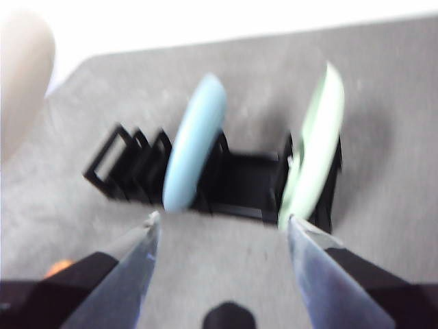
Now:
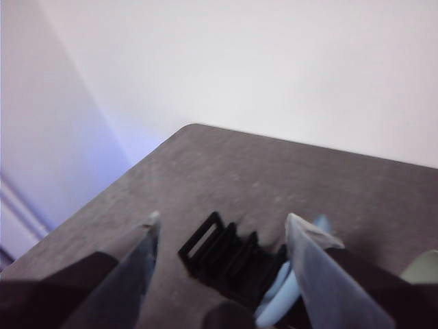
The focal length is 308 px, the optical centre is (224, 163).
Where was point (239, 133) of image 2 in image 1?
[140, 51]
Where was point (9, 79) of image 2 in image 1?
out of view
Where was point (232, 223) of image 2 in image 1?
[139, 132]
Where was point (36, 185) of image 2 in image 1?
out of view
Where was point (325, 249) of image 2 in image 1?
on the gripper
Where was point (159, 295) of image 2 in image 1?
[80, 225]
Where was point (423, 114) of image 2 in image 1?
out of view
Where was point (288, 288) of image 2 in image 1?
[179, 152]
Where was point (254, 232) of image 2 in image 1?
[160, 130]
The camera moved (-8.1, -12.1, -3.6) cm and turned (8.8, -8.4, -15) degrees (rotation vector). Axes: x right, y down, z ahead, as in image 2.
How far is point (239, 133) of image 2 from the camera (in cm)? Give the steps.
In image 1: (140, 51)
Lens distortion: small
Without the rotation = (140, 51) rotated by (-8.8, 8.4, 15) degrees = (213, 93)
Shift in y = 93 - 133 = -40 px
Pixels from centre = 93 - 163 = -70 px
Depth = (focal length * move down - pixels from centre * move ahead) / shift = (308 * (-12.1) - (-70) * (-3.6)) / (-40) = (-3726.8 - 252) / (-40) = -3978.8 / (-40) = 99.5 cm
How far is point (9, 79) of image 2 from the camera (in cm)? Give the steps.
In image 1: out of view, so can't triangulate
Depth: about 118.8 cm
